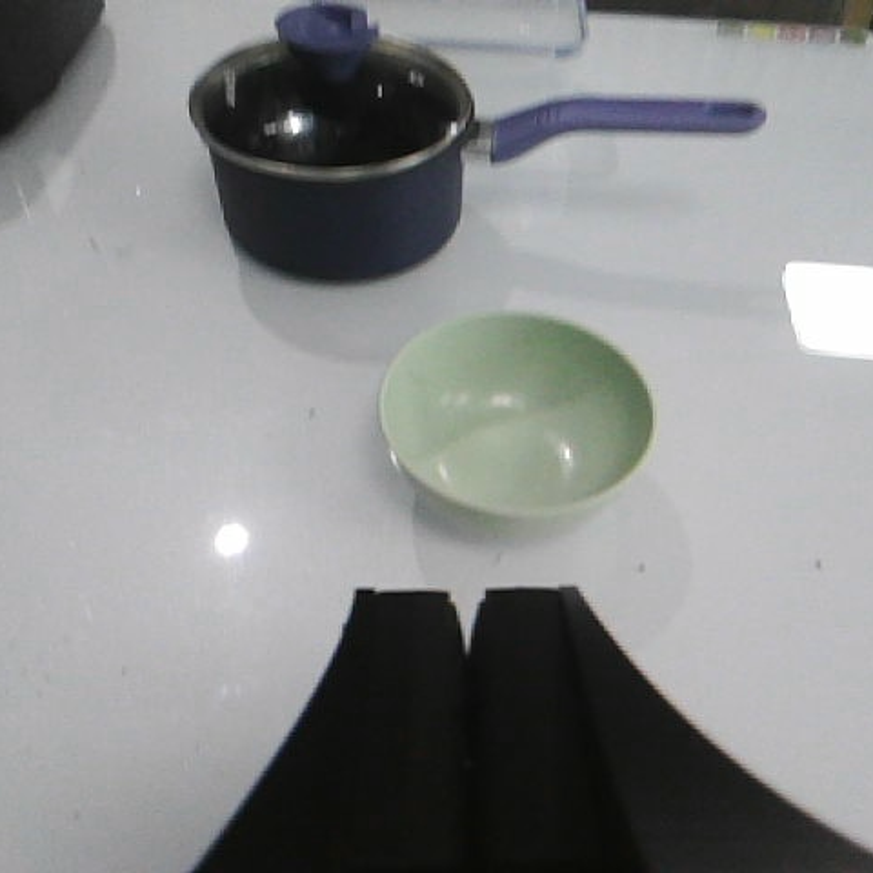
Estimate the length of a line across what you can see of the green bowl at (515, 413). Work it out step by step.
Actual size ≈ 13.4 cm
Edges: (381, 415), (652, 415)
Size in pixels = 652 - 381 = 271 px
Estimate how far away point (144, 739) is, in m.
0.380
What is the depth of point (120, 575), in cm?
43.0
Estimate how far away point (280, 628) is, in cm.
41.5
